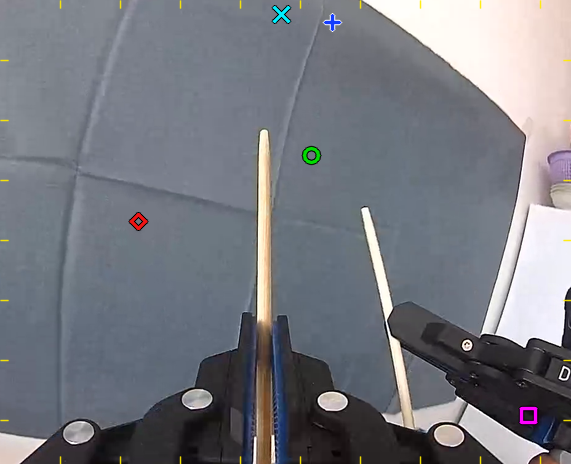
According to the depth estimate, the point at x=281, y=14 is 0.373 m from the camera.
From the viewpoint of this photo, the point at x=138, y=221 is 0.340 m away.
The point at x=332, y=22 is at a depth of 0.407 m.
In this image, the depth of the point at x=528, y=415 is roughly 0.171 m.
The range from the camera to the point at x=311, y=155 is 0.426 m.
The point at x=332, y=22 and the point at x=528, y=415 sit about 0.438 m from each other.
